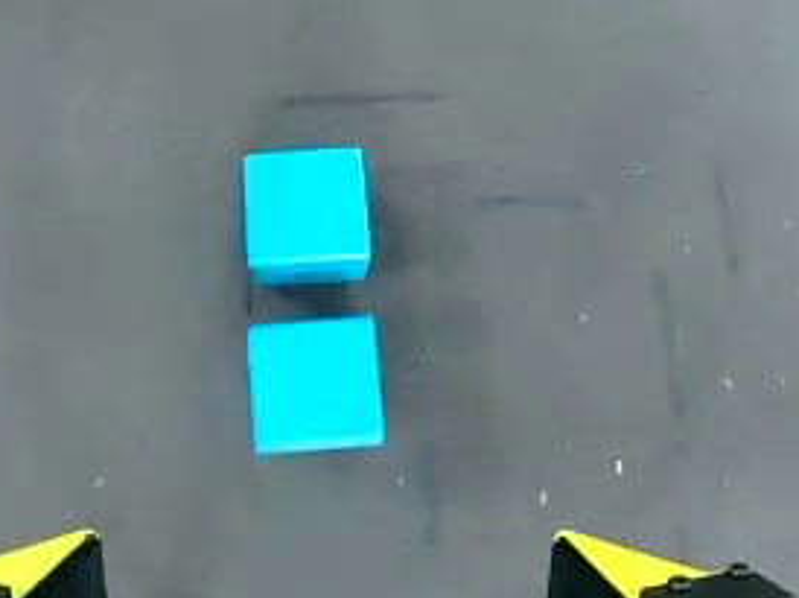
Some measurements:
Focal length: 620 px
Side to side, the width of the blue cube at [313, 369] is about 30 mm.
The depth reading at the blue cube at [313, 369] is 145 mm.
